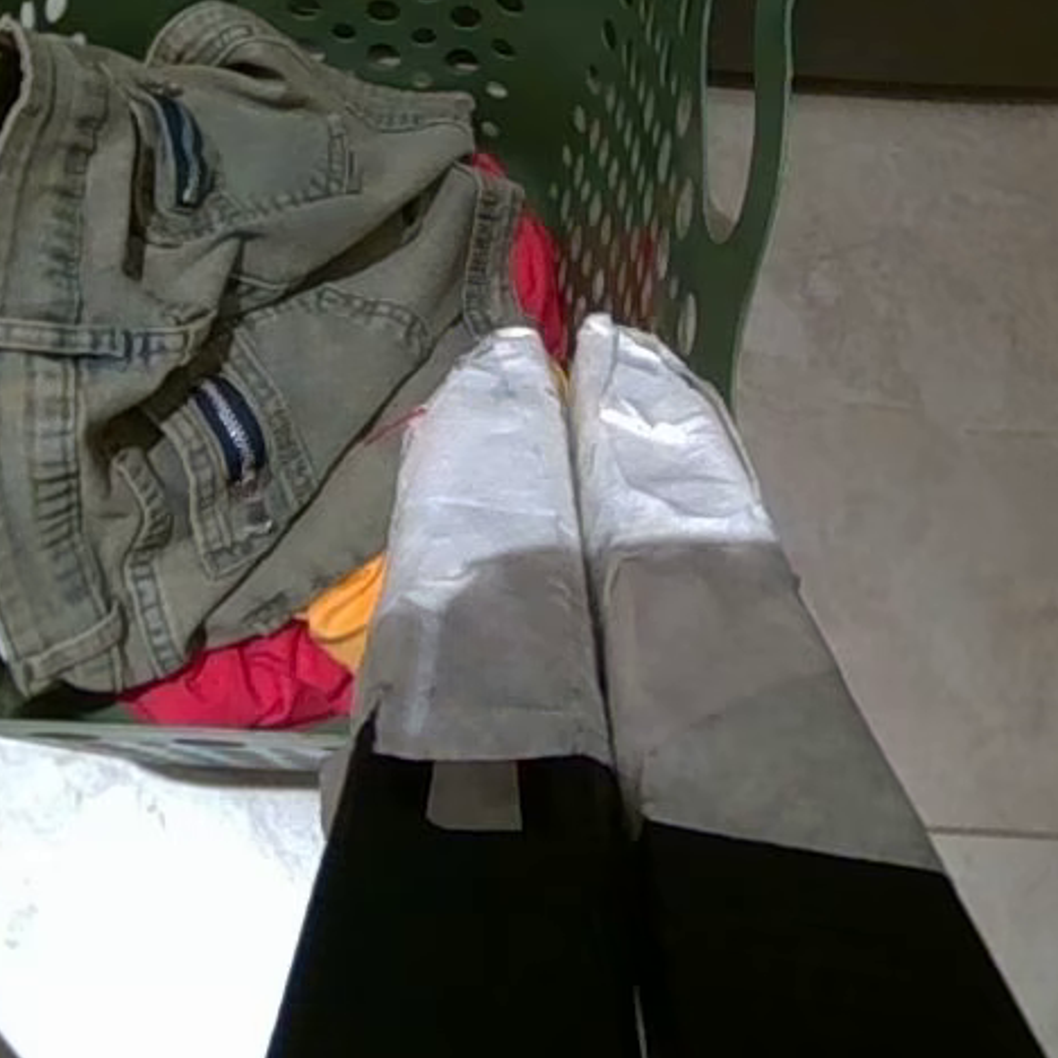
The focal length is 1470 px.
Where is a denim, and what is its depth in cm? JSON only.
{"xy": [240, 218], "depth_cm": 59.9}
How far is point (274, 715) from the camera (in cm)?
63.3
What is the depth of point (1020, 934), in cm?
64.3
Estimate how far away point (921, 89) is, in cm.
79.1
